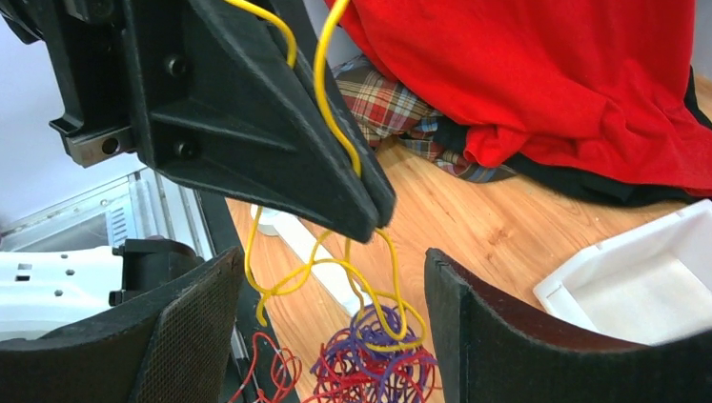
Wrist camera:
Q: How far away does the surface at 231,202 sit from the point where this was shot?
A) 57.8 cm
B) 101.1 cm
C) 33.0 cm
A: A
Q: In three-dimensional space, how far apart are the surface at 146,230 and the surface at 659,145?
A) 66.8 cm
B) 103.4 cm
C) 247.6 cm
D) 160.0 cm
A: A
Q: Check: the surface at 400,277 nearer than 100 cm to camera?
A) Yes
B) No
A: A
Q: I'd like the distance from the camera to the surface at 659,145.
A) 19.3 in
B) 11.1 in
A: A
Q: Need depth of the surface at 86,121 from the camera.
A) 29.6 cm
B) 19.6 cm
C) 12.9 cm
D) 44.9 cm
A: C
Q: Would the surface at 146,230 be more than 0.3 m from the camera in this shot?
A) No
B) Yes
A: B
